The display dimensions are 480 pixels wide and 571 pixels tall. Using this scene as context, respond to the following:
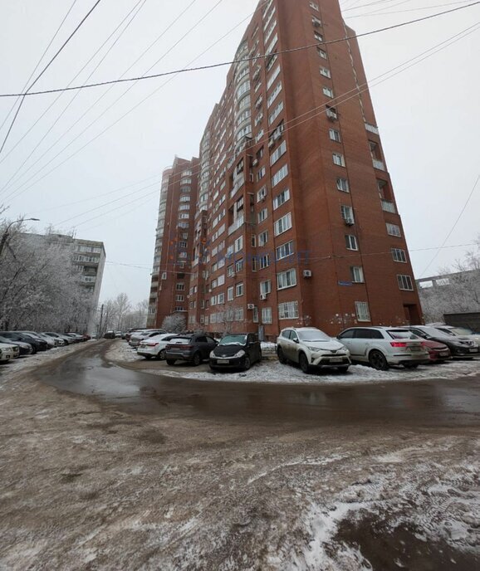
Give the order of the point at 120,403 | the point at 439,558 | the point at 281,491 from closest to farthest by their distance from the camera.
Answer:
the point at 439,558 → the point at 281,491 → the point at 120,403

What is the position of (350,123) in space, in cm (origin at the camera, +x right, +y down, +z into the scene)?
(1146, -1678, 2514)

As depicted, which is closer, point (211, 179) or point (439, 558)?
point (439, 558)

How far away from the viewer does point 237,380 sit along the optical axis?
28.4 feet

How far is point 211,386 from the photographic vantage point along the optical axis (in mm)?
7605

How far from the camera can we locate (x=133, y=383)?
8.04 meters

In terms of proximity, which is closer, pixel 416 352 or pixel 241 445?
pixel 241 445

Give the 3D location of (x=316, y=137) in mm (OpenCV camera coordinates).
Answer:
(7199, -13893, 22797)

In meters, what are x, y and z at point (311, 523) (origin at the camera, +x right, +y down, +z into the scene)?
(0.53, 1.76, 1.80)

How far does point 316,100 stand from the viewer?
23781mm

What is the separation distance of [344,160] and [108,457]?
89.3 feet

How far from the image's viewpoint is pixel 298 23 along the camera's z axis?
27.7m

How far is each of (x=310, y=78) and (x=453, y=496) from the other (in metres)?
32.5

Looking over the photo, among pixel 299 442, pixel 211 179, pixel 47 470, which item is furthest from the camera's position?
pixel 211 179

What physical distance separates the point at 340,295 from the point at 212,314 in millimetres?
21472

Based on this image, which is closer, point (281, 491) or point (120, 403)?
point (281, 491)

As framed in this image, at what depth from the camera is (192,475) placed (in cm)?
256

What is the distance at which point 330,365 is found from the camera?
9.08 metres

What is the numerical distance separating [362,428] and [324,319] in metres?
16.5

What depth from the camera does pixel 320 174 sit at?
2188cm

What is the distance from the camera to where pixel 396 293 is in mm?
20812

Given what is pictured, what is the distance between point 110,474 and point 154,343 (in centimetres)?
1294

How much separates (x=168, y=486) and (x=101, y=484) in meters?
0.69
